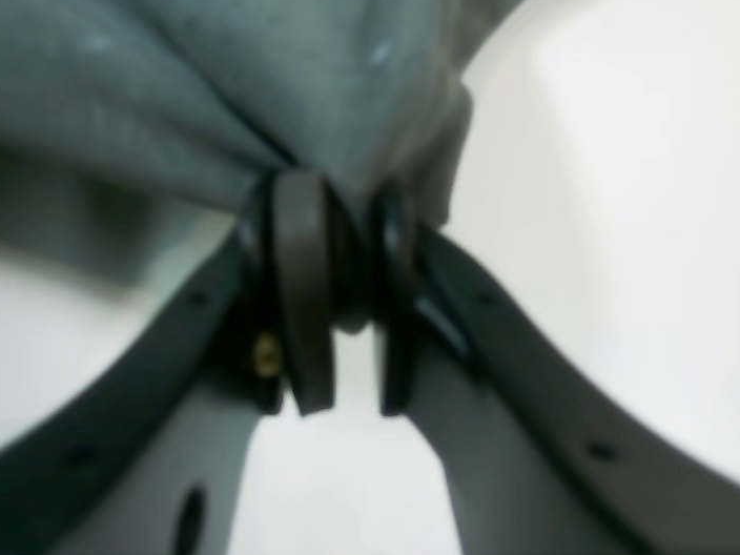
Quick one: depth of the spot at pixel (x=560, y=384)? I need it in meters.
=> around 0.068 m
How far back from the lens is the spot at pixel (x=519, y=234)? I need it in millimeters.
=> around 191 mm
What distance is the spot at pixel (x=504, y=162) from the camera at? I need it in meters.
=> around 0.189 m
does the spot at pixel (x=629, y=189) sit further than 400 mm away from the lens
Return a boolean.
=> false
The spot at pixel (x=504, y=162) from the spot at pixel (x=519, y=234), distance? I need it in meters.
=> around 0.024 m
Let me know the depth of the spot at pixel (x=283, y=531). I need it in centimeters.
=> around 19.8 cm
